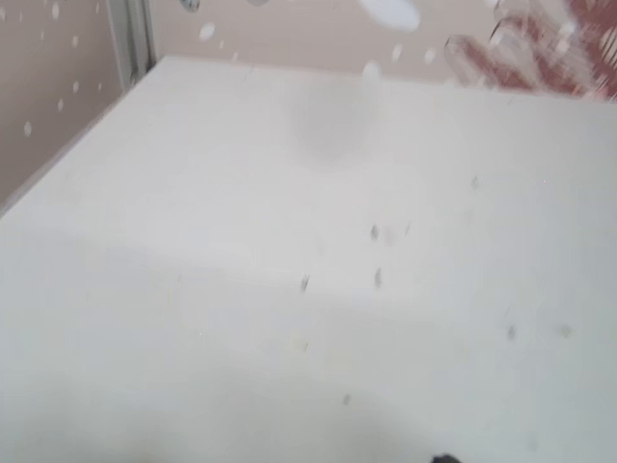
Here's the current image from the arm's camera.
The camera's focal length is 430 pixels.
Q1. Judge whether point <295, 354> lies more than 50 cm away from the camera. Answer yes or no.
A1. no

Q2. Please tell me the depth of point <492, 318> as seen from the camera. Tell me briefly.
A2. 25.6 cm, roughly.

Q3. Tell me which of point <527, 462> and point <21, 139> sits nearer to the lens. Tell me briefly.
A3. Should be point <527, 462>.

